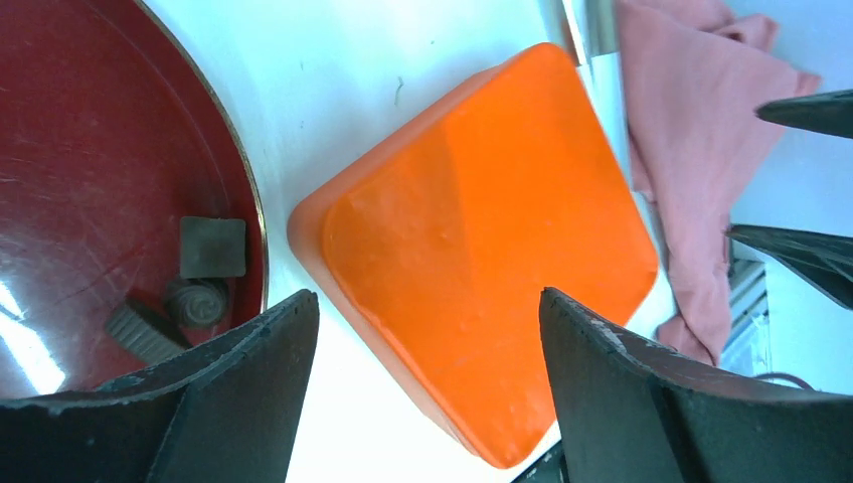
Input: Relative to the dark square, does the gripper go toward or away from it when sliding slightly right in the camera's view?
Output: away from
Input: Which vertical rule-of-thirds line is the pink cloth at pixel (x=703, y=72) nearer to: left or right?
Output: right
